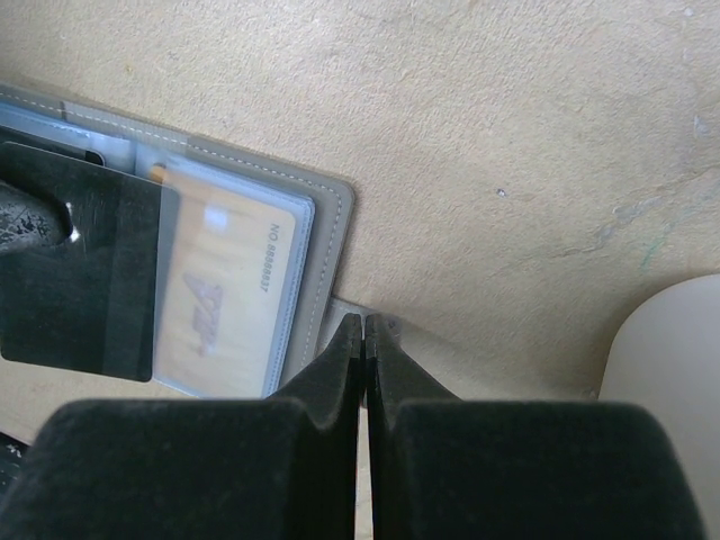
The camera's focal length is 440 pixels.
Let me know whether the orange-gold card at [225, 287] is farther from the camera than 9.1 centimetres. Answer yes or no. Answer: yes
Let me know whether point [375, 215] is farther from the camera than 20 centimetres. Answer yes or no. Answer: no
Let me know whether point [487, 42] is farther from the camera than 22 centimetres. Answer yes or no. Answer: no
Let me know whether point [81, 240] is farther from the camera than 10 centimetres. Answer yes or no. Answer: yes
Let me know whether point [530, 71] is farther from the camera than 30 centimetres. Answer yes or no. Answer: no
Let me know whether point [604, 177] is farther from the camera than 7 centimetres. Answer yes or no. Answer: yes
